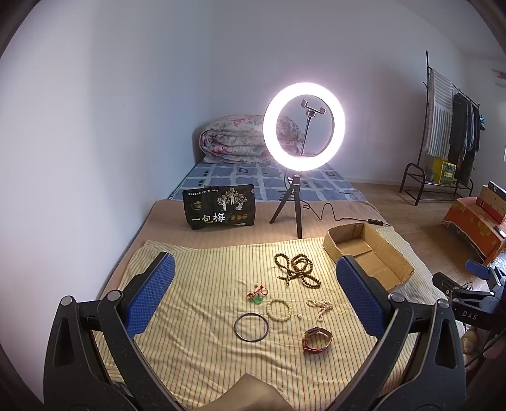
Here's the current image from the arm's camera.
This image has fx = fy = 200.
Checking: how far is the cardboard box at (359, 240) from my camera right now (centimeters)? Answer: 57.7 centimeters
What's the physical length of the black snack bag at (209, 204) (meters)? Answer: 0.230 meters
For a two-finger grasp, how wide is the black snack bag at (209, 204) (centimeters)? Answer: 12.2 centimeters
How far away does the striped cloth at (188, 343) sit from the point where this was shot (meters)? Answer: 0.295 meters
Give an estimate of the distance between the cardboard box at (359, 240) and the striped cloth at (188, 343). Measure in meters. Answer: 0.578 meters
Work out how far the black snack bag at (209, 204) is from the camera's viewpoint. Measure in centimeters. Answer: 61.5 centimeters
